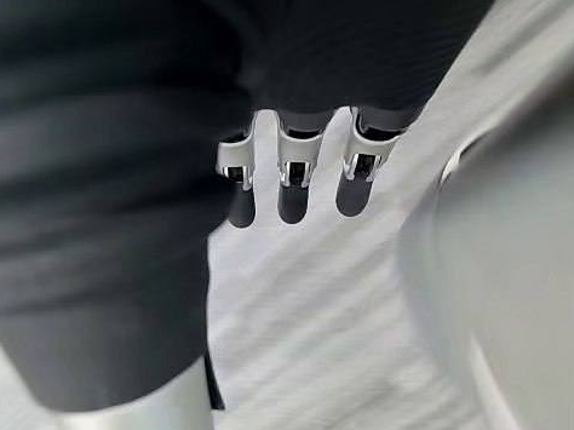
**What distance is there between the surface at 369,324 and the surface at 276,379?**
20.3 centimeters

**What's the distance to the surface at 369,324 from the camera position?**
60.8 centimeters

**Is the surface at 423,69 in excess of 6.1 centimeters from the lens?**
yes

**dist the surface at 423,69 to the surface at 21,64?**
7.3 centimeters

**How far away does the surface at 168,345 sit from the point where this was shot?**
5.4 centimeters

